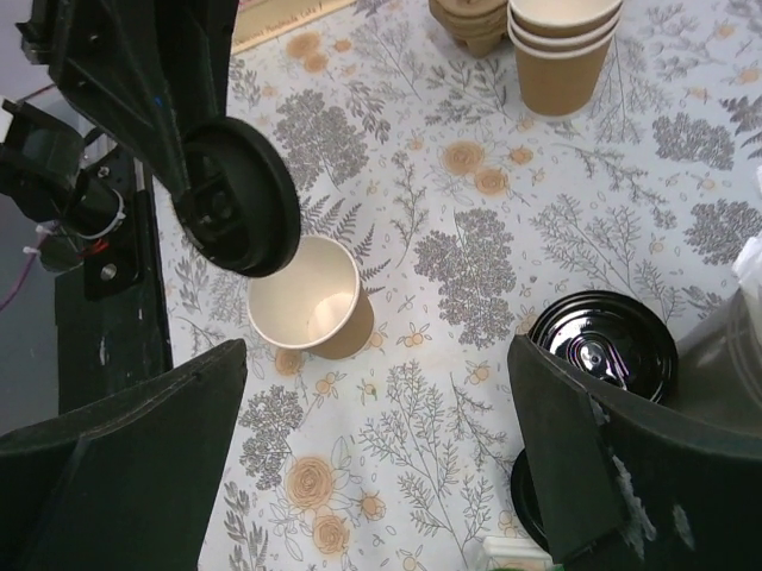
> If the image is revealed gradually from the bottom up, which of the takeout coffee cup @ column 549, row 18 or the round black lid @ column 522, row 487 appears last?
the takeout coffee cup
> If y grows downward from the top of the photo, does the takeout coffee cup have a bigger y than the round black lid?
no
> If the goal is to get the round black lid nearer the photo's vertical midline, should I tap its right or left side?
right
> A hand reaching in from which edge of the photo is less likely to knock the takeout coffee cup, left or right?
left
